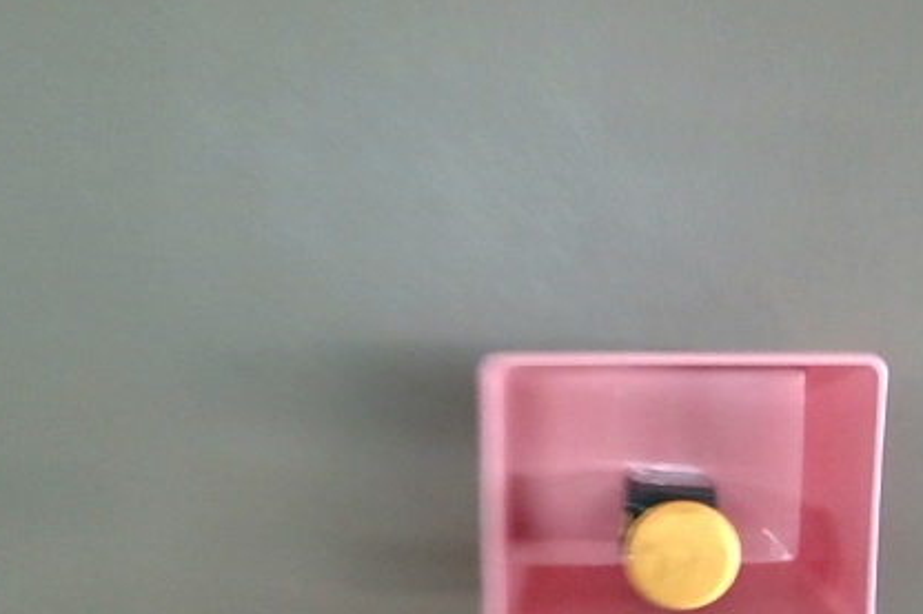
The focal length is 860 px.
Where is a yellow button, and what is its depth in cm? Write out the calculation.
Location: (680, 546)
Opposite edges: (624, 555), (739, 555)
Size in pixels = 739 - 624 = 115 px
Real size: about 4.1 cm
Depth = focal length * real size / size in pixels = 860 * 4.1 / 115 = 30.7 cm
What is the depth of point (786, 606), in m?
0.35
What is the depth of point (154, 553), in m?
0.38
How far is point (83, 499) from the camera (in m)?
0.37
